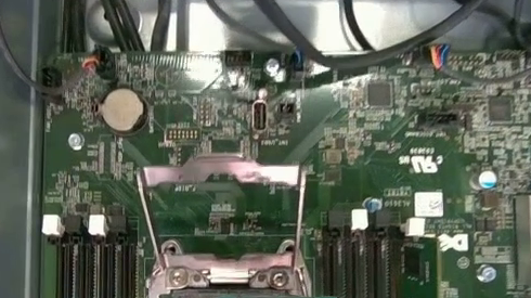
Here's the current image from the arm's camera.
Width of the coin battery greater than 2 inches?
A. No
B. Yes
-> A.
